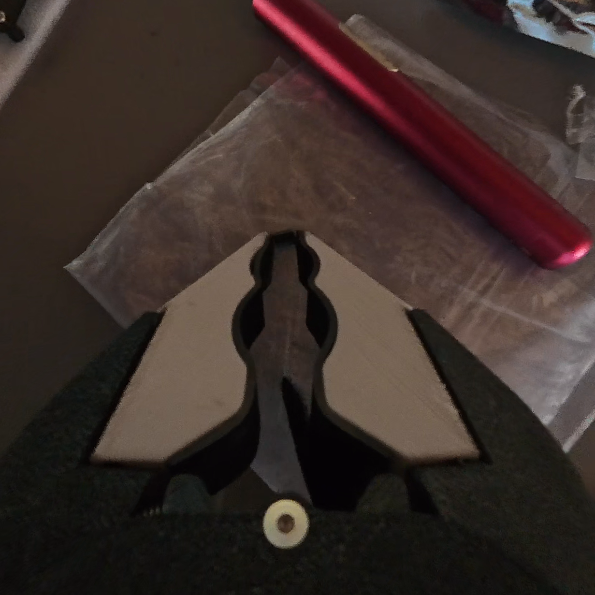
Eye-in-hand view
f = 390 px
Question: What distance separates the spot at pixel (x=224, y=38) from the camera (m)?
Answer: Close to 0.169 m.

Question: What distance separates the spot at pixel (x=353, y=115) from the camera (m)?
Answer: Close to 0.162 m.

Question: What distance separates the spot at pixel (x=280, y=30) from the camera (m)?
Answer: Close to 0.156 m.

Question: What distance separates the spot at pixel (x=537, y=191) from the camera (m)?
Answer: Close to 0.139 m.

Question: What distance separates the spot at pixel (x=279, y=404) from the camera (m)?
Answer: Close to 0.148 m.

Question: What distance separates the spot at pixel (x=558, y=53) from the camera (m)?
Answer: Close to 0.163 m.

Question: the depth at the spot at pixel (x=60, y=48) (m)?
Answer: Close to 0.169 m.

